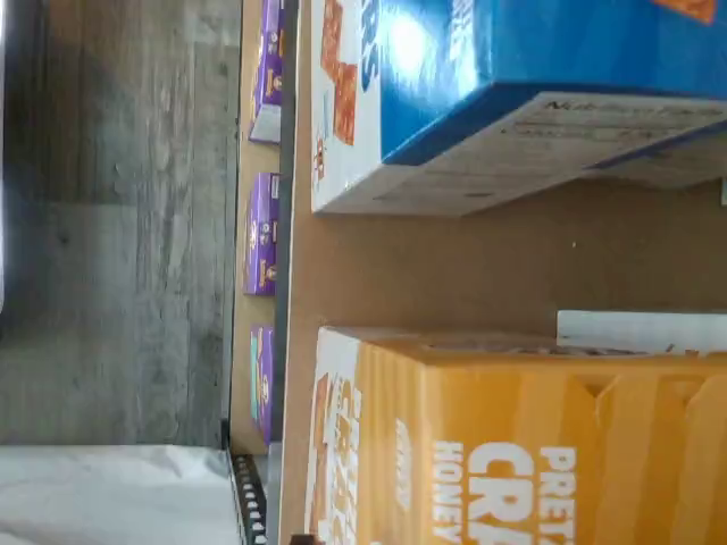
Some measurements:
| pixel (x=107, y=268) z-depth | 98.1 cm. |
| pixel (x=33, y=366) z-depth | 95.5 cm. |
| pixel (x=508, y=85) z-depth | 12.1 cm. |
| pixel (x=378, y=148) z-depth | 19.7 cm. |
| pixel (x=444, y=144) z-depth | 16.8 cm. |
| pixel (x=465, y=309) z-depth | 33.9 cm. |
